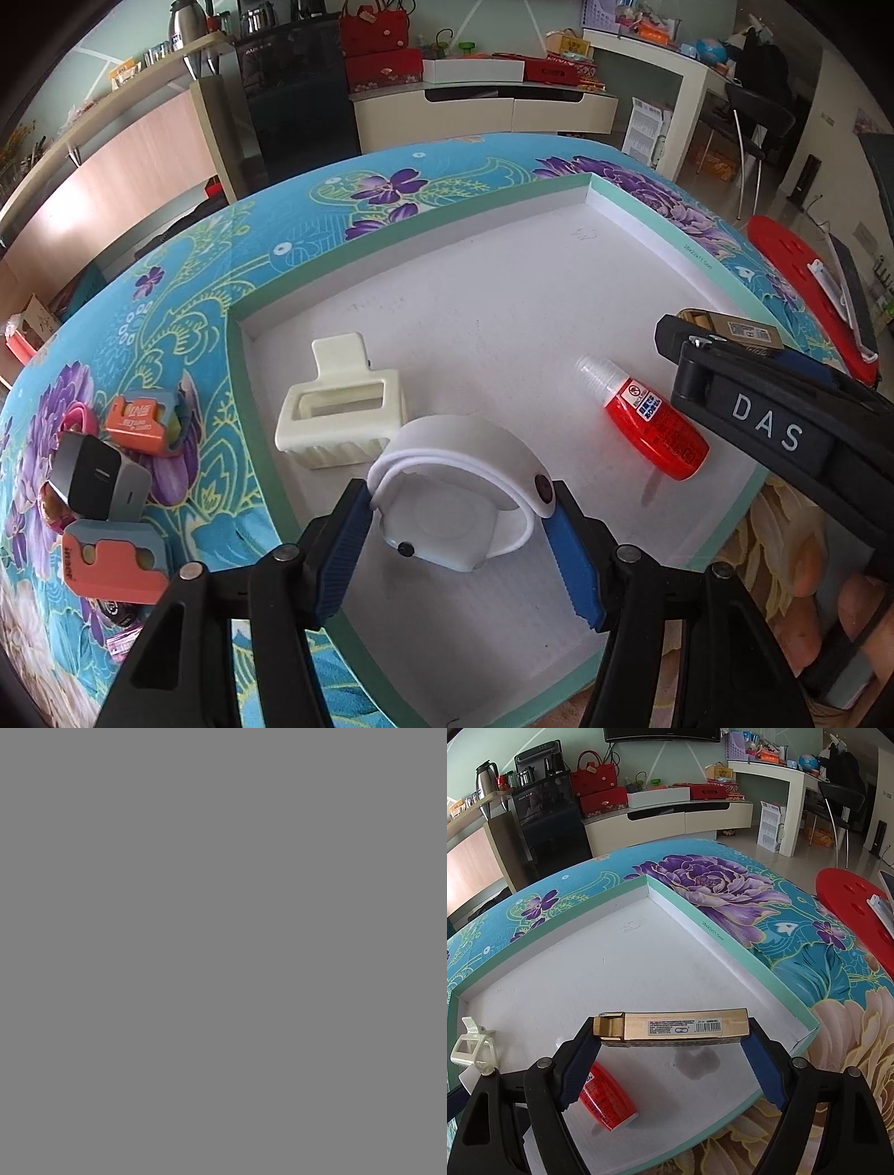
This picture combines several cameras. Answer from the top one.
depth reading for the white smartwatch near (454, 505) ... 11.9 cm
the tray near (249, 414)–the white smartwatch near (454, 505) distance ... 9.7 cm
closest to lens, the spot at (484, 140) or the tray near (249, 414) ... the tray near (249, 414)
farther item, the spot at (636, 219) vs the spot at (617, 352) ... the spot at (636, 219)
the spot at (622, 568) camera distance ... 6.7 cm
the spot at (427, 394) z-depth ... 16.1 cm
